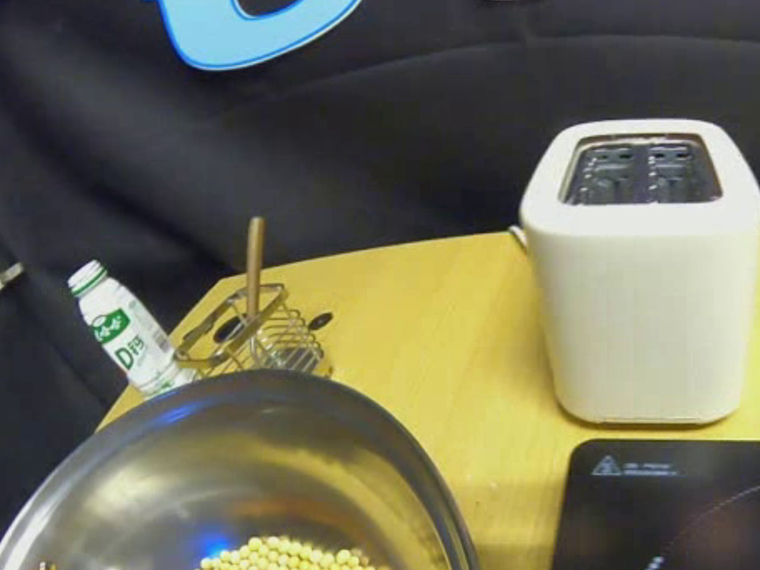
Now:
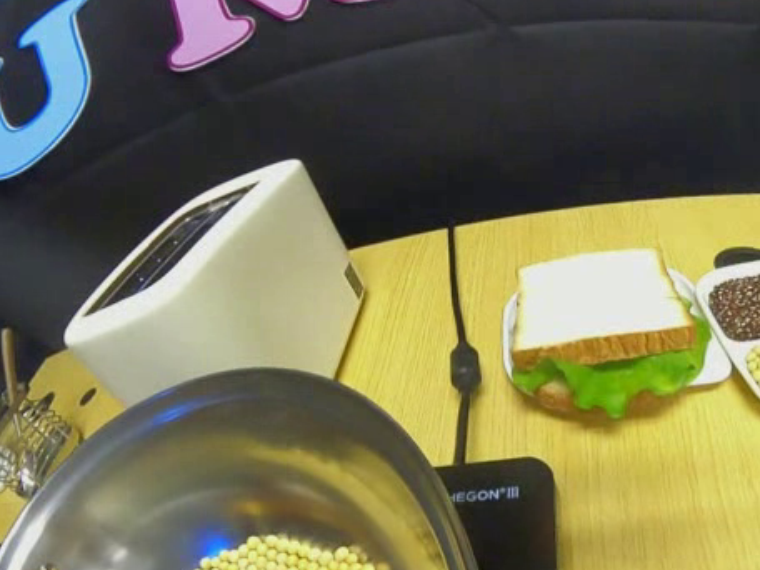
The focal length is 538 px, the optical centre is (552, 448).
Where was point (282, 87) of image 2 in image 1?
[595, 45]
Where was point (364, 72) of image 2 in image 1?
[686, 55]
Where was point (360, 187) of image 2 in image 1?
hidden
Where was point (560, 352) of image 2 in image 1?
out of view
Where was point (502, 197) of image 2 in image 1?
out of view
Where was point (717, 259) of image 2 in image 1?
out of view
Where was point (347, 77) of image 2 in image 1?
[669, 55]
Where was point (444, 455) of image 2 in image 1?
out of view
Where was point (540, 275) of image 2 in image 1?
out of view
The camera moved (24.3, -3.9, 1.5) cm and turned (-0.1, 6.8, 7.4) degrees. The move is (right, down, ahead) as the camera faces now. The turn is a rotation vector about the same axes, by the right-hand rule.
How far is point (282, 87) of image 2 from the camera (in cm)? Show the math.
Same point in image 1: (595, 45)
Lens distortion: too large to triangulate
Estimated depth: about 41.9 cm
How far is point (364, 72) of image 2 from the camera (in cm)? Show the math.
Same point in image 1: (686, 55)
Lens distortion: too large to triangulate
Estimated depth: about 42.8 cm
